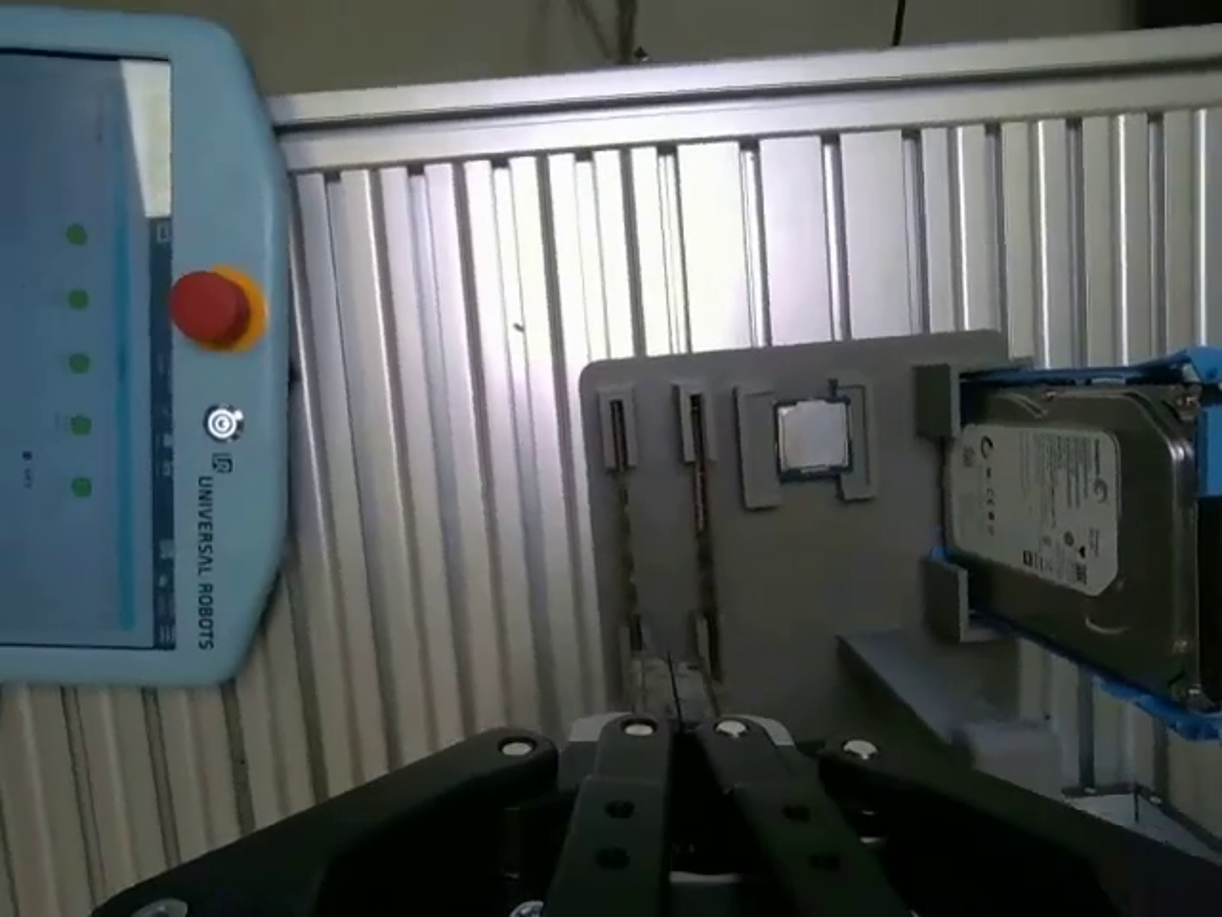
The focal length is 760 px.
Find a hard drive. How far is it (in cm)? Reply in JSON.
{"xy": [1083, 495], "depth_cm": 26.3}
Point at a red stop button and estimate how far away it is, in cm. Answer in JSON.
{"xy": [210, 306], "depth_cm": 30.7}
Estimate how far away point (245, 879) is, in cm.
7.7
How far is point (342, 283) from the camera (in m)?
0.360
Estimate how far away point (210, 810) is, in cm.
38.2
